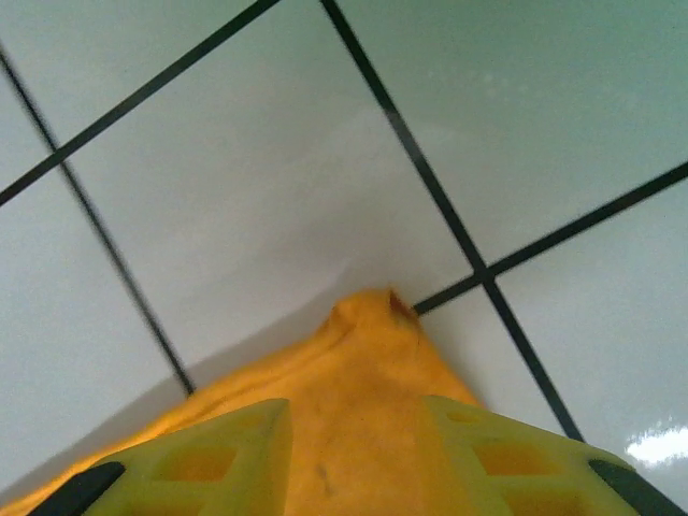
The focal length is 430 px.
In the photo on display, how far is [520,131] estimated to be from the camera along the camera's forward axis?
11.5 cm

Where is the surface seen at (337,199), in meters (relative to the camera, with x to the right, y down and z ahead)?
(-0.002, -0.019, 0.126)

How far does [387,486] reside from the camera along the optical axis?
132 mm

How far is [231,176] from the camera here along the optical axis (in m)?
0.13

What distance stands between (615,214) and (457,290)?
46 millimetres

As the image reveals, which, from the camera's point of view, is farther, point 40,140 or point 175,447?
point 40,140

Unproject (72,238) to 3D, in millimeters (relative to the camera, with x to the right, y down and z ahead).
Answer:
(-91, -8, 142)

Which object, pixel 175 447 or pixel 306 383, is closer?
pixel 175 447

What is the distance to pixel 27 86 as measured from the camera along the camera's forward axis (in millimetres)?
139

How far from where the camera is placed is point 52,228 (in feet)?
0.47

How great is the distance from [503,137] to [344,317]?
0.223ft

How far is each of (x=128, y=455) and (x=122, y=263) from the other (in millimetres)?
89

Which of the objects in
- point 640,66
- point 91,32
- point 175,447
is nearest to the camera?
point 175,447

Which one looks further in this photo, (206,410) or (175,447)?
(206,410)

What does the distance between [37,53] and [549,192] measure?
165mm

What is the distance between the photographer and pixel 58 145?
13.9 cm

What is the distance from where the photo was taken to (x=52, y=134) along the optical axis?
139 mm

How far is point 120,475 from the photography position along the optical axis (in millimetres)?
61

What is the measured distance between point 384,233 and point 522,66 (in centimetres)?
5.9

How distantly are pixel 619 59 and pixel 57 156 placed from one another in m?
0.17

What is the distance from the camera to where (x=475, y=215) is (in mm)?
119

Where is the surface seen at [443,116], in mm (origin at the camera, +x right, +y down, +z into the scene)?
(28, -41, 118)

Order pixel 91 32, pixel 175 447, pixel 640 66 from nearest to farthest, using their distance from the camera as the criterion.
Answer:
pixel 175 447 < pixel 640 66 < pixel 91 32
